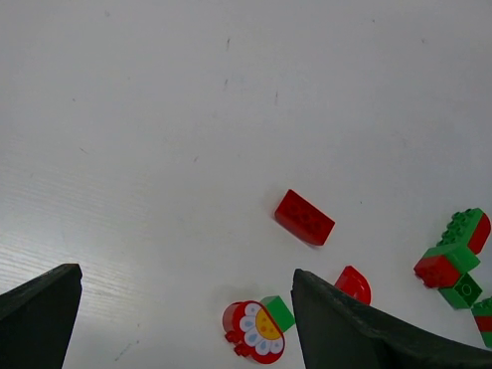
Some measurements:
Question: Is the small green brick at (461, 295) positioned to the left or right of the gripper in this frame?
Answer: Right

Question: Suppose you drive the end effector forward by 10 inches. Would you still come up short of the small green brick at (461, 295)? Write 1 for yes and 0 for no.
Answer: 0

